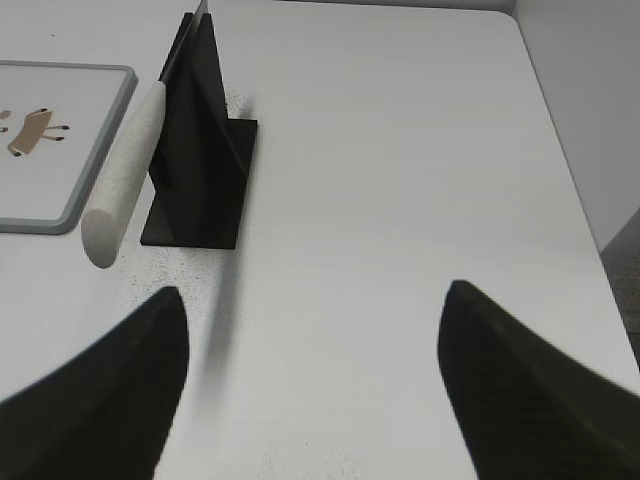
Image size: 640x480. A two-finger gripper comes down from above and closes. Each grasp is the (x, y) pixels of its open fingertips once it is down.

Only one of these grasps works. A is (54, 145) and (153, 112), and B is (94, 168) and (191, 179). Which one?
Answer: B

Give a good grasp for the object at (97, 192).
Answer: [[99, 162], [188, 180]]

